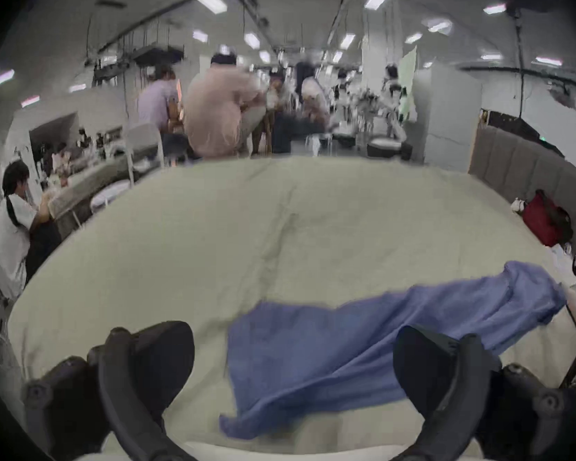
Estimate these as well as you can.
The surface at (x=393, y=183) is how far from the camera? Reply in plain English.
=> About 639 millimeters from the camera.
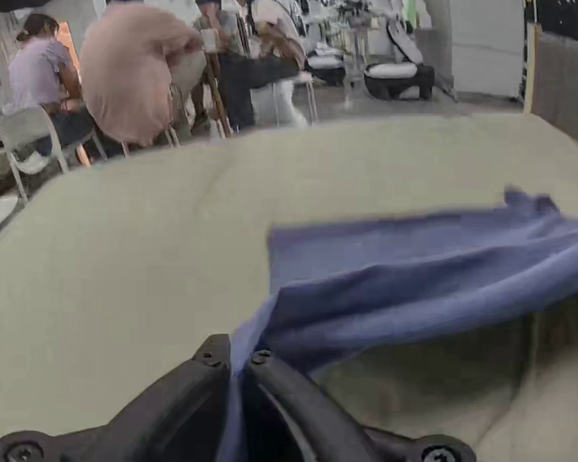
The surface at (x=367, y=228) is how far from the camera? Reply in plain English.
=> About 473 millimeters from the camera.
